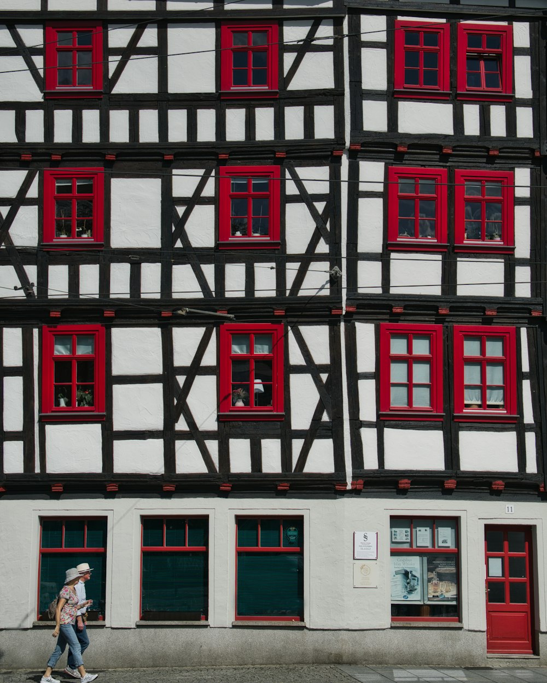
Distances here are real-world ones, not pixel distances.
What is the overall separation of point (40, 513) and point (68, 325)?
12.0ft

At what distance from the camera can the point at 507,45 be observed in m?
19.1

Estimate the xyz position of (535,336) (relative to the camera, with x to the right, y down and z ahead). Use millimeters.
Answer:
(5205, -103, 18625)

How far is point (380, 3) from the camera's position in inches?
742

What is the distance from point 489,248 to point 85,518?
9.54 meters

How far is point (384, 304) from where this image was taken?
1838 cm

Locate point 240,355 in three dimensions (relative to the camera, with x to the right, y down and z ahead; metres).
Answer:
(-0.64, 0.27, 18.33)

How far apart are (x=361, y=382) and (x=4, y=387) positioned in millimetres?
6954

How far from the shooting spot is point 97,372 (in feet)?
60.0

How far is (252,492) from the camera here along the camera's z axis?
18.0 meters

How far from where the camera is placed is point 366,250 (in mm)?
18516

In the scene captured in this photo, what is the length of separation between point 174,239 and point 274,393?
3644 millimetres

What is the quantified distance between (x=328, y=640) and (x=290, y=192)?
8.62 meters

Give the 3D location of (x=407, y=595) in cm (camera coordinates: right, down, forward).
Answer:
(258, 488, 1803)

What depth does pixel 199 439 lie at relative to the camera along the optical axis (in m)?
18.1

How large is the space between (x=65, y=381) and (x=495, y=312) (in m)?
8.58

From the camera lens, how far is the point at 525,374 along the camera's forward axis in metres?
18.5

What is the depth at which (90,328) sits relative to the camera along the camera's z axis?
18406 millimetres
